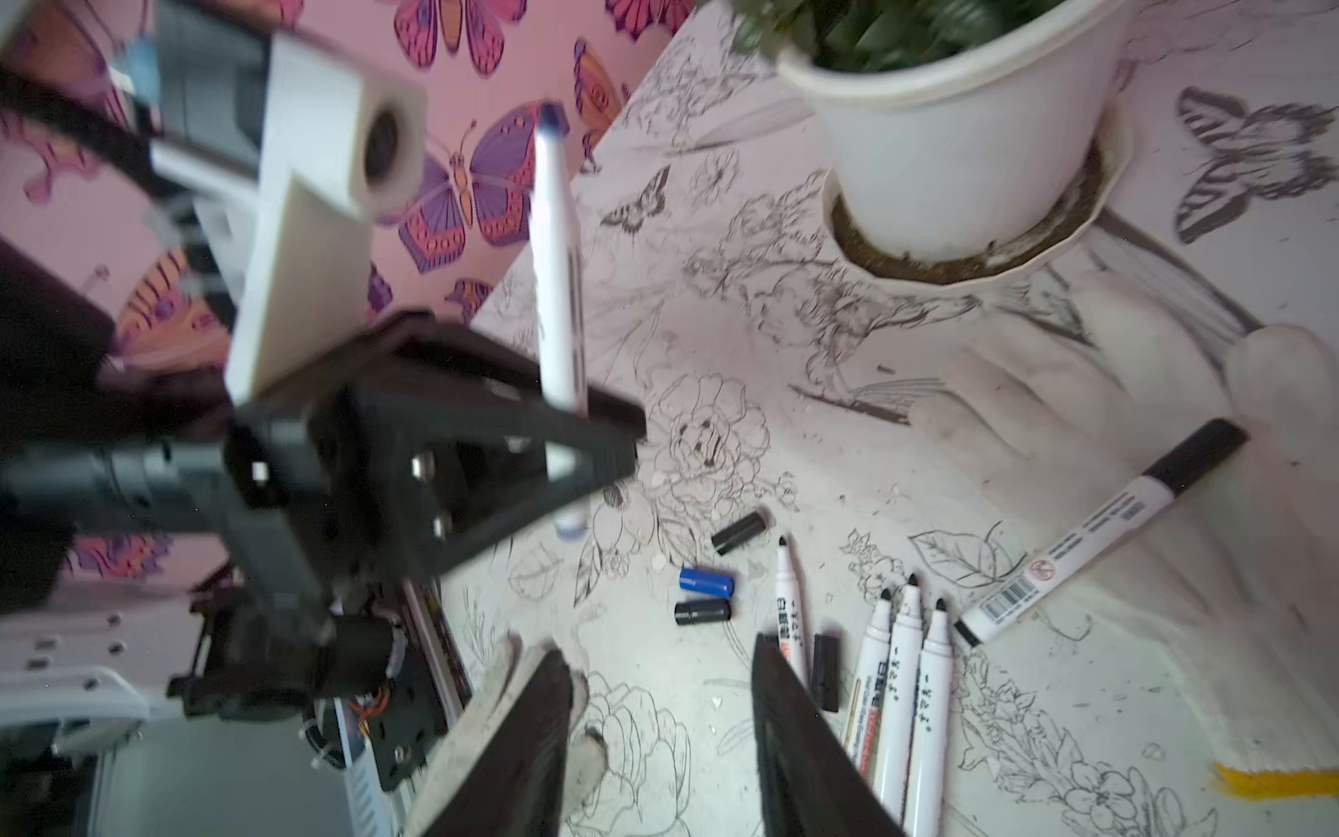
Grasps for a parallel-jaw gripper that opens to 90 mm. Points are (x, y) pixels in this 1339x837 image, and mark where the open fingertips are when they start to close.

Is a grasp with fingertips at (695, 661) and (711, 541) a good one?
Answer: No

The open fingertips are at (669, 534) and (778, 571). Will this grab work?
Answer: No

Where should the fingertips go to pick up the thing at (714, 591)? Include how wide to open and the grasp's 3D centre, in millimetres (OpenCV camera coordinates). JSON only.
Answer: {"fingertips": [[669, 592], [748, 606]], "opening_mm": 56, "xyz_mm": [32, 114, 304]}

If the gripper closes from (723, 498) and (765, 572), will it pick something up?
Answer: Yes

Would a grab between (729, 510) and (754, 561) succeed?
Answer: Yes

